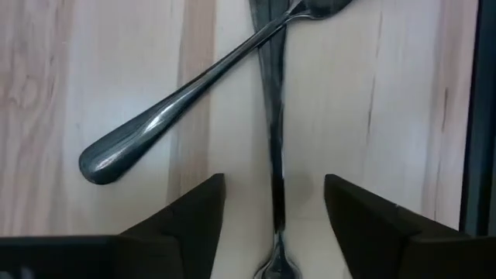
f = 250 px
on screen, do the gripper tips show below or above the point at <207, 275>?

Above.

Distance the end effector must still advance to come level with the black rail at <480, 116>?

Approx. 2 cm.

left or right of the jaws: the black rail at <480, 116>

Right.

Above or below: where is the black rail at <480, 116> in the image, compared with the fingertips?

Above.

